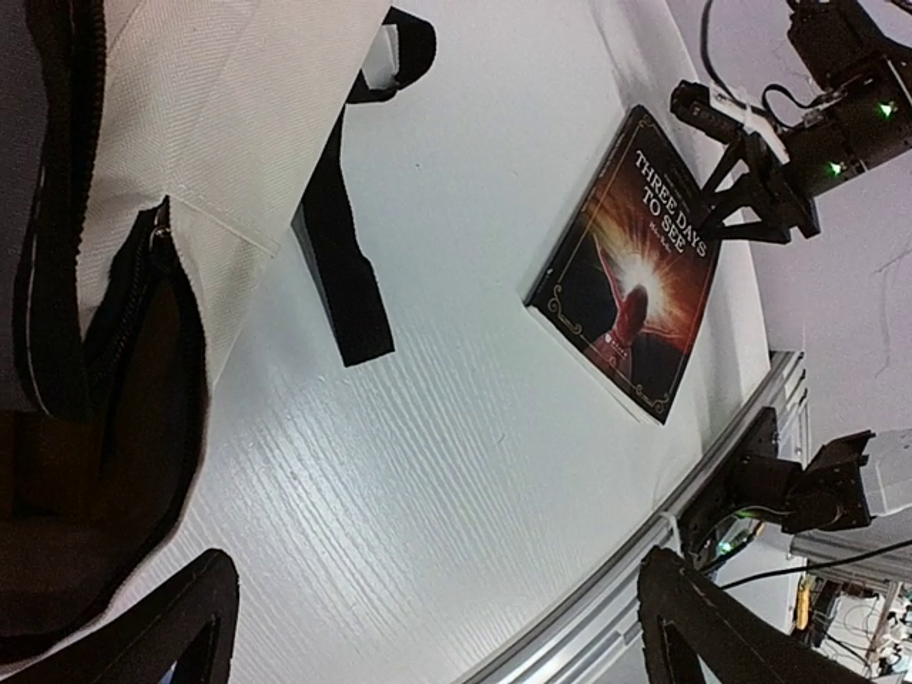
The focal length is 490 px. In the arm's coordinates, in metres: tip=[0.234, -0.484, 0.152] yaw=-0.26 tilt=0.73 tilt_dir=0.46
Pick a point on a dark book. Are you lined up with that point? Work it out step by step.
Dark book: pixel (622, 288)
Where the gripper would land if lowered vertically: (275, 446)
Error right in the picture ≈ 0.230 m
Error up in the picture ≈ 0.085 m
Picture right, in the arm's axes = (cos(yaw), sin(yaw)) = (cos(-0.26), sin(-0.26)) = (0.966, -0.257)
Picture up, in the arm's axes = (-sin(yaw), cos(yaw)) = (0.257, 0.966)
Move = error right × picture right + error up × picture up = 0.230 × (0.966, -0.257) + 0.085 × (0.257, 0.966) = (0.244, 0.023) m
New position = tip + move = (0.234, -0.484) + (0.244, 0.023) = (0.478, -0.461) m
Length of the move = √(0.244² + 0.023²) = 0.245 m
Lined up (within 0.02 m)? 0.245 ≥ 0.02, so no
